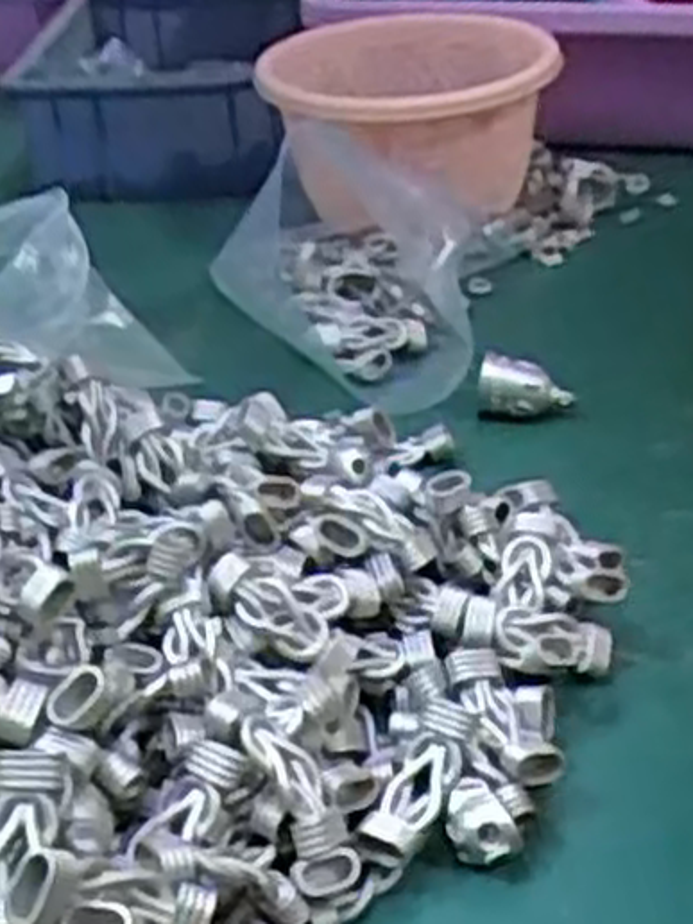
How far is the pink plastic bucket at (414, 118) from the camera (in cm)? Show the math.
Endpoints: (253, 71), (561, 71)
Physical size ≈ 15.1 cm
Apparent size = 561 - 253 = 308 px
Focal length ≈ 1360 px
Distance = focal length * physical size / apparent size = 1360 * 15.1 / 308 = 66.7 cm
